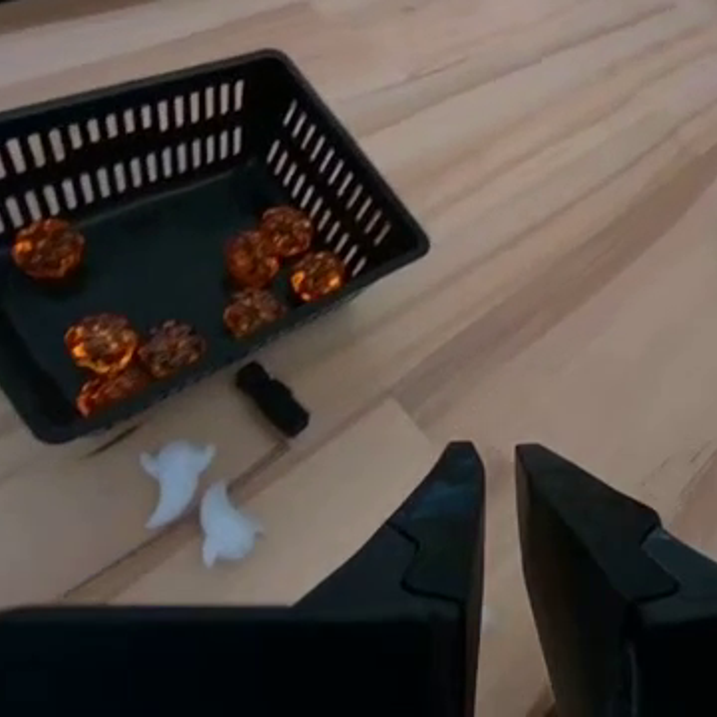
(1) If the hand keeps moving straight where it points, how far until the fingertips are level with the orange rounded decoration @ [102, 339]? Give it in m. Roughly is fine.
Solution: 0.13
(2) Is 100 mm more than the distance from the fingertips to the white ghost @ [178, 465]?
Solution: No
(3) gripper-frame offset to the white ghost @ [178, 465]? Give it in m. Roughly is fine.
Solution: 0.11 left, 0.06 down, 0.11 forward
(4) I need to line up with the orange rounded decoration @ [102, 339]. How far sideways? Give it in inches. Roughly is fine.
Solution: 6 left
